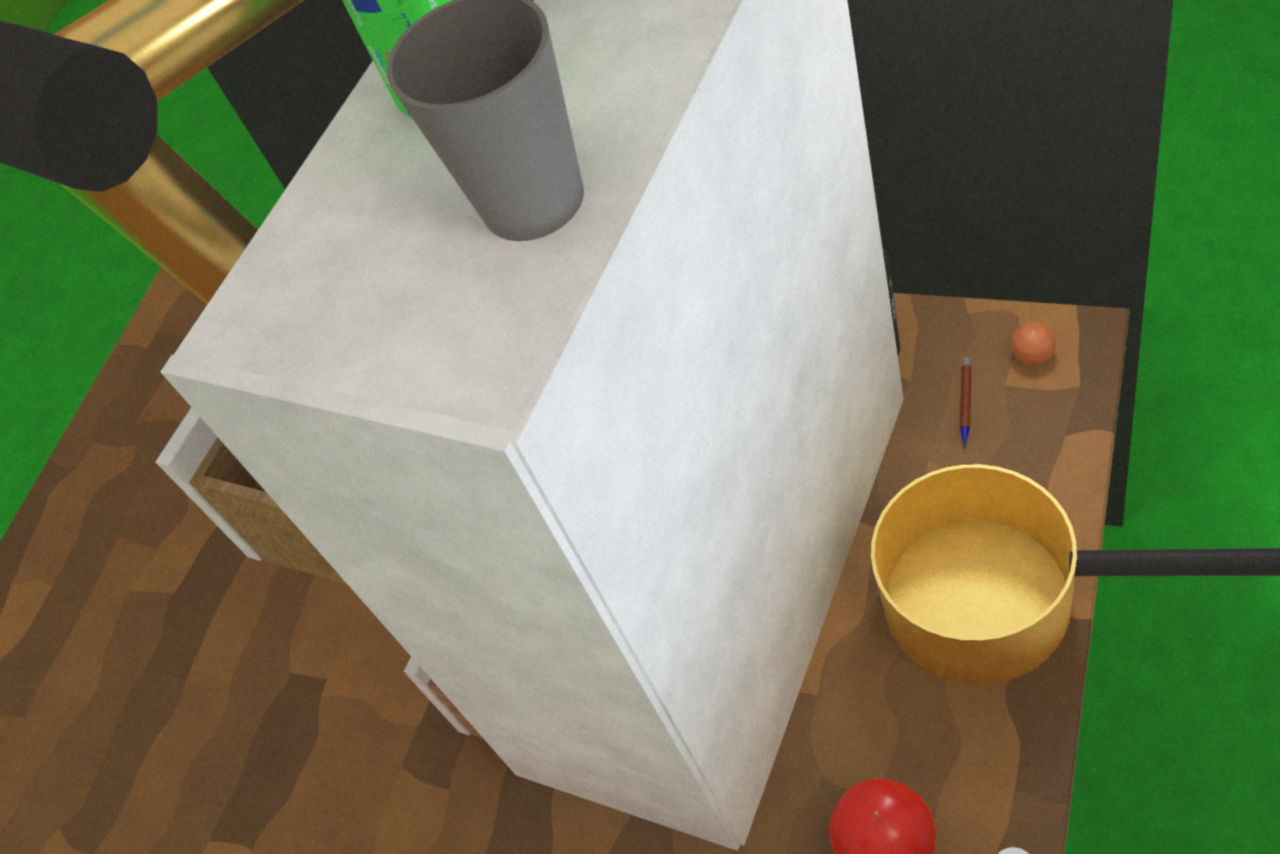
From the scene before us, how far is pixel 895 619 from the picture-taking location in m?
1.160

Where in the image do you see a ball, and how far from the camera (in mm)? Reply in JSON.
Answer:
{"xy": [1033, 343], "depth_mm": 1318}

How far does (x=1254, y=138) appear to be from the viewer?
2.513m

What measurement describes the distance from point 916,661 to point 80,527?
0.947 m

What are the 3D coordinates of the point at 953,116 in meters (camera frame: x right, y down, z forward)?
(0.353, -0.350, 1.521)

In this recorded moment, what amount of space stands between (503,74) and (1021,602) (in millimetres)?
731

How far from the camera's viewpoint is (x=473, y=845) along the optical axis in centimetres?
120.6

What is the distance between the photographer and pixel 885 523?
1.195m

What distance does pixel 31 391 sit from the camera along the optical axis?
2.924 meters

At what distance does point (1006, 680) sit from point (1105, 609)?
0.981 m

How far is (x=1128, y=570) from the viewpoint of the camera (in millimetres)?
1102

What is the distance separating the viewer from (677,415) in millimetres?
829

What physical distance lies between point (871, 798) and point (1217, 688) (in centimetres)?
111.2

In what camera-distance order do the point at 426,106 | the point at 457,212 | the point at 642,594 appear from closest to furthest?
the point at 426,106, the point at 457,212, the point at 642,594

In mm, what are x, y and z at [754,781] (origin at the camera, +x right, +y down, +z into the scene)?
(97, 299, 1139)

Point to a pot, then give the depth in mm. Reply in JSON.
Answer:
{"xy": [1002, 571], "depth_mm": 1229}

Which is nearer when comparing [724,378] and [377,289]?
[377,289]

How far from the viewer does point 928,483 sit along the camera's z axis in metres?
1.205

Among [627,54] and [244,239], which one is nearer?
[627,54]
